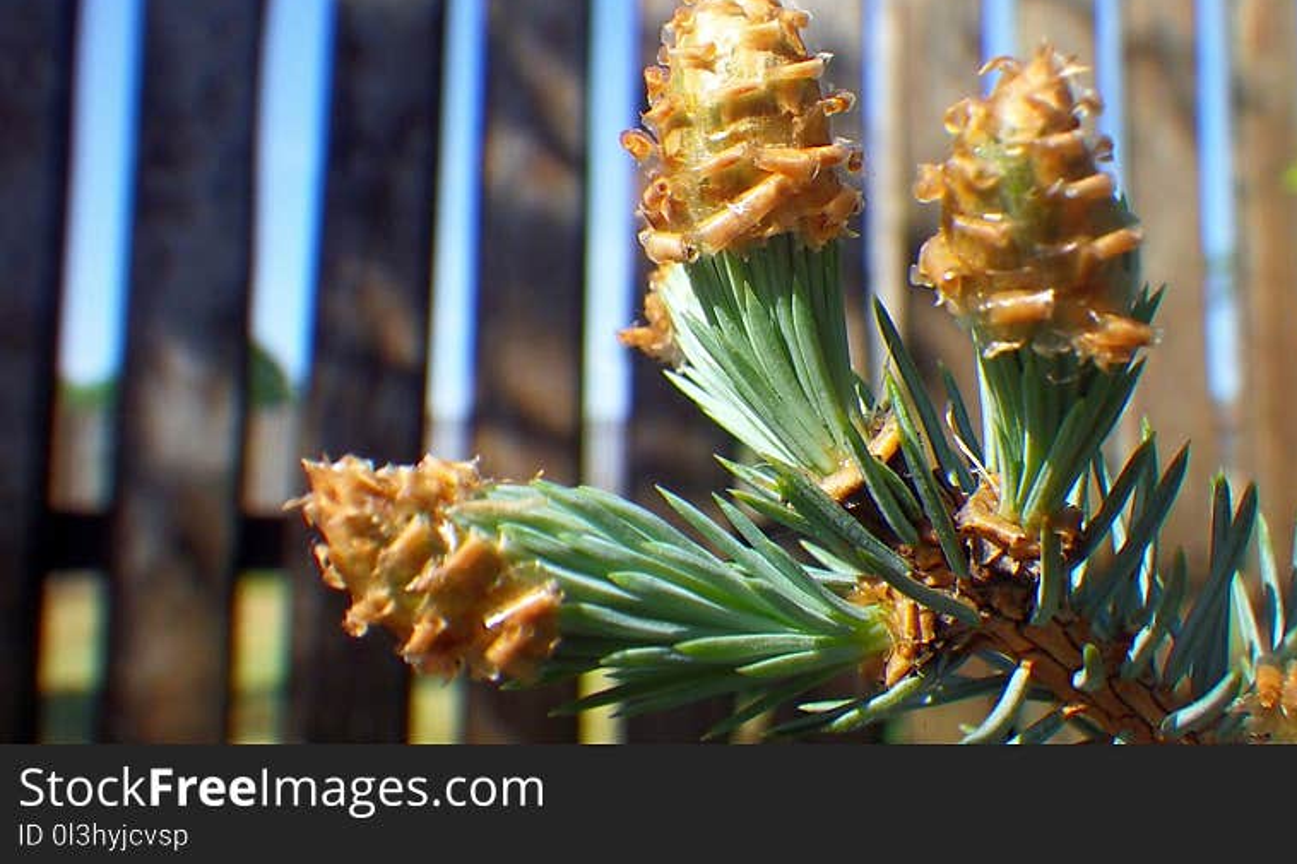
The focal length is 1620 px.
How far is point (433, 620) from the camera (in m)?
0.107
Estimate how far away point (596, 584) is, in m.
0.112
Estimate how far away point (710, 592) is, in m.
0.119
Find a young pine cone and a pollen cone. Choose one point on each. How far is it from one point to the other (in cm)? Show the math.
Young pine cone: at (740, 124), depth ~ 11.4 cm
Pollen cone: at (1034, 221), depth ~ 10.6 cm
Difference in the image plane ~ 2.1 cm
Depth difference = 11.4 - 10.6 = 0.8 cm
Distance = sqrt(difference in the image plane**2 + depth difference**2) = sqrt(2.1**2 + 0.8**2) = 2.2 cm
